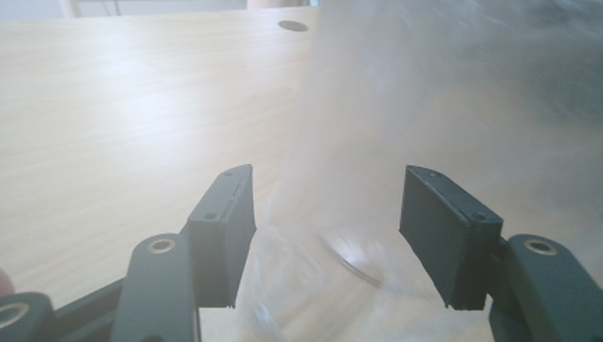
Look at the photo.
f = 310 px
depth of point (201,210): 7.6 cm
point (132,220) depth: 19.0 cm
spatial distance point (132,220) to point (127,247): 1.9 cm
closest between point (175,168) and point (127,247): point (127,247)
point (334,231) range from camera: 21.1 cm
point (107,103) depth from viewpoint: 26.9 cm
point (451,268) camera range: 7.5 cm
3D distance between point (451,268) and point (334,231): 13.8 cm
